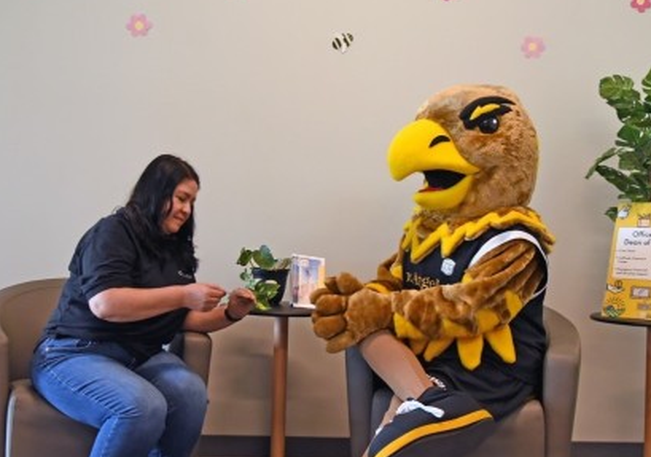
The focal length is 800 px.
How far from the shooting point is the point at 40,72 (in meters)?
3.04

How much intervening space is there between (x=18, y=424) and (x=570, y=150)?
2.21 metres

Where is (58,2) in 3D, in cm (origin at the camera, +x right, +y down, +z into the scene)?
(-101, -85, 305)

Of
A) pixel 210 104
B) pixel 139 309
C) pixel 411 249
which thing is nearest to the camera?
pixel 139 309

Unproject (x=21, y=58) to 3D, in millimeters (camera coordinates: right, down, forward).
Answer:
(-1145, -641, 3031)

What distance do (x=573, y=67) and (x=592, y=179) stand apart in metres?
0.44

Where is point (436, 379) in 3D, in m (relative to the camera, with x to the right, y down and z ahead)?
(0.32, 0.43, 2.28)

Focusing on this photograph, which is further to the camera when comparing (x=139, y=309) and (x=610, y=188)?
(x=610, y=188)

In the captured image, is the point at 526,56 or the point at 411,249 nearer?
the point at 411,249

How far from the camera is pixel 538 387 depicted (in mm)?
2389

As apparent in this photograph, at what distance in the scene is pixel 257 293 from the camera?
8.49ft

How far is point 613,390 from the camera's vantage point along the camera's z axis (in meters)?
3.13

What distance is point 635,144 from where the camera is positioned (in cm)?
278

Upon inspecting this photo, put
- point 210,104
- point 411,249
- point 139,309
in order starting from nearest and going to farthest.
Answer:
point 139,309 < point 411,249 < point 210,104

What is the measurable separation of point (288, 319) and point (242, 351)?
25 centimetres

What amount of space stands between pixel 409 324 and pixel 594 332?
3.85ft

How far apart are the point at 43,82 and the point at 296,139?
3.21ft

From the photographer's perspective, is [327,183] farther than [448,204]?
Yes

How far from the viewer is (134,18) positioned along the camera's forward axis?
3.07 metres

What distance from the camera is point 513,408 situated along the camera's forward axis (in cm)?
229

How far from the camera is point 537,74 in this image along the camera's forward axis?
3146 millimetres

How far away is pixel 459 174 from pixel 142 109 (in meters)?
1.29

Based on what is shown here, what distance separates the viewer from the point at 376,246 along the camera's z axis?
3.09 m
